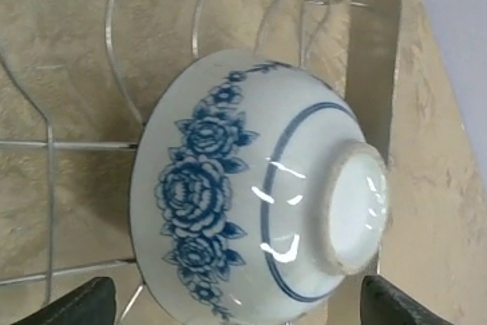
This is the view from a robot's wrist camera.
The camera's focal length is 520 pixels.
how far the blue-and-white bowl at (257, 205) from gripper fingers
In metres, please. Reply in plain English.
The blue-and-white bowl at (257, 205) sits 0.029 metres from the gripper's fingertips.
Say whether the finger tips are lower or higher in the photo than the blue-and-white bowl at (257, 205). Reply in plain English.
In the photo, the finger tips appear lower than the blue-and-white bowl at (257, 205).
